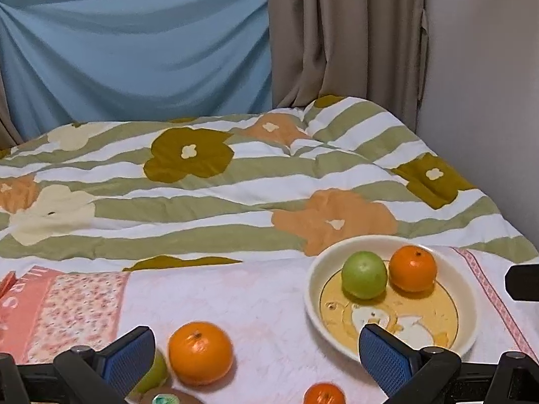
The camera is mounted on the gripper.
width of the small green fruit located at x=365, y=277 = 0.05 m
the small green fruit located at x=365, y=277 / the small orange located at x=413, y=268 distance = 0.06 m
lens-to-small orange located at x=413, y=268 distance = 0.39 m
